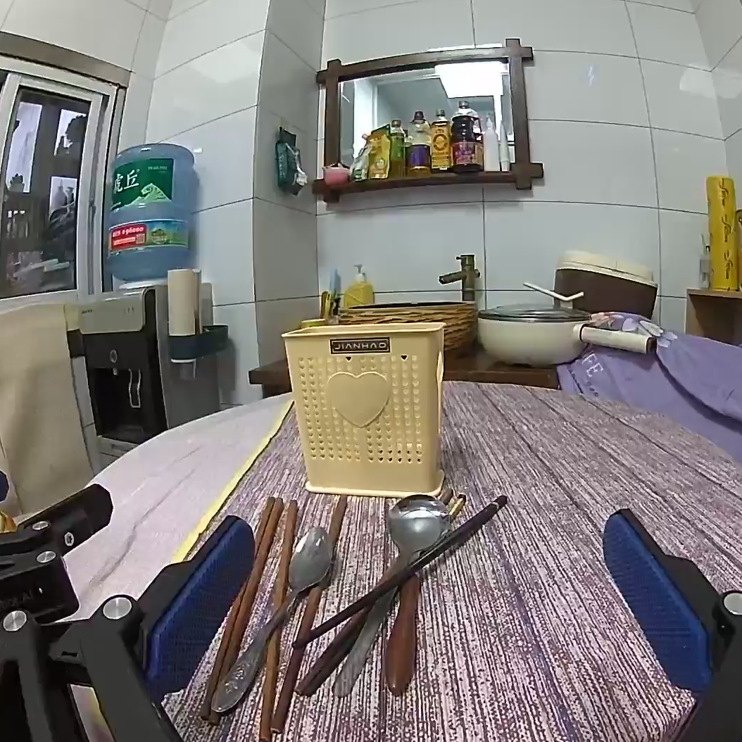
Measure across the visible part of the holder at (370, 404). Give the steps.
Real size ≈ 13.4 cm
Edge pixels: (295, 413), (440, 408)
Size in pixels = √((440 - 295)² + (413 - 408)²) = 145 px
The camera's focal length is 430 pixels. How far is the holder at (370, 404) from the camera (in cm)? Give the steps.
Depth = focal length × real size / size in pixels = 430 × 13.4 / 145 = 39.7 cm
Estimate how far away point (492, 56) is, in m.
1.132
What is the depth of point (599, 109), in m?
1.152
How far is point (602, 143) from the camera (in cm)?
118.4
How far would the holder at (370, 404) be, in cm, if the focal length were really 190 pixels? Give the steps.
Depth = focal length × real size / size in pixels = 190 × 13.4 / 145 = 17.6 cm
